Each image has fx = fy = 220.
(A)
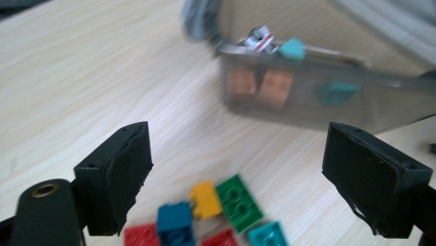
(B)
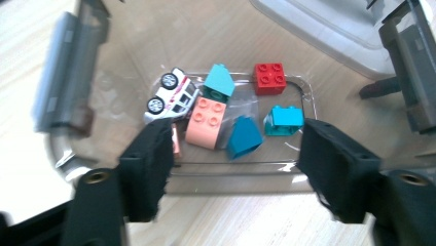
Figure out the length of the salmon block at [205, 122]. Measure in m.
0.051 m
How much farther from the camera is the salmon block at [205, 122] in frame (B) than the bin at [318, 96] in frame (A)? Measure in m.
0.037 m
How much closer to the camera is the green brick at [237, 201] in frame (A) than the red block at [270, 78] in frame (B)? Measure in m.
0.034 m
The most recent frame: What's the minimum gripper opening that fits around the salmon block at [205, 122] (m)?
0.032 m
